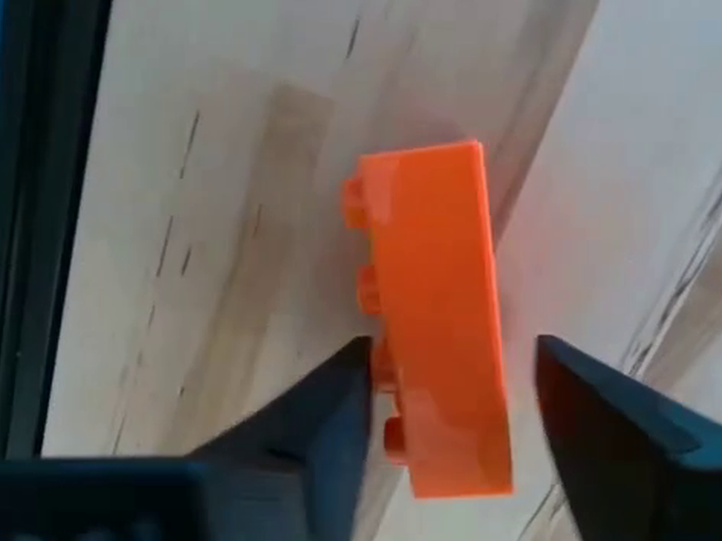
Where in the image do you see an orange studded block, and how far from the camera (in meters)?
x=435, y=315, 0.082 m

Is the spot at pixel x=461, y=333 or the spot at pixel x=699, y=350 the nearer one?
spot at pixel x=461, y=333

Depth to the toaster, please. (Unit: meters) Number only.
Toaster not found

